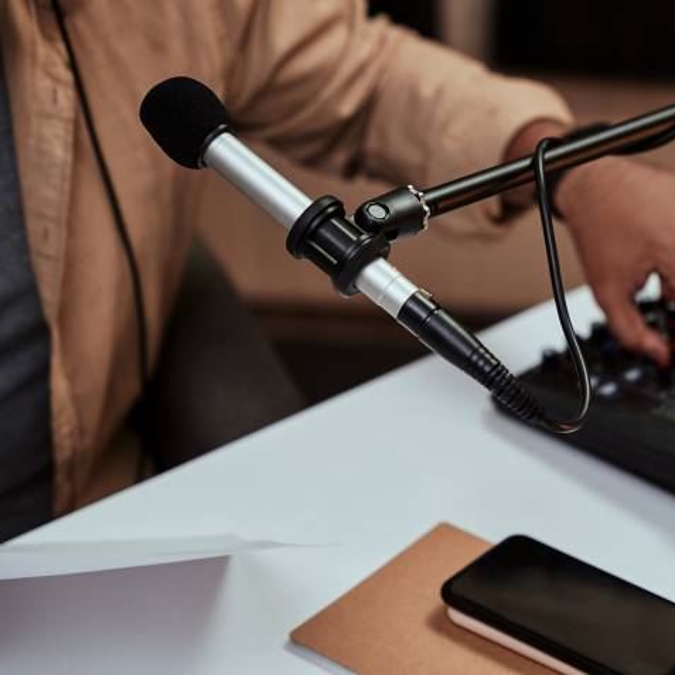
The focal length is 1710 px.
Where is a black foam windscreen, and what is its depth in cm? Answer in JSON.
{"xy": [183, 118], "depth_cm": 85.7}
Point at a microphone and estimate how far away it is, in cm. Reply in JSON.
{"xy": [320, 232], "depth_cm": 82.3}
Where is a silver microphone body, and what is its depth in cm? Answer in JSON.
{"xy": [290, 208], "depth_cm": 83.2}
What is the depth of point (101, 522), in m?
1.057
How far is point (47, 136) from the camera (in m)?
1.200
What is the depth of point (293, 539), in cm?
104.2
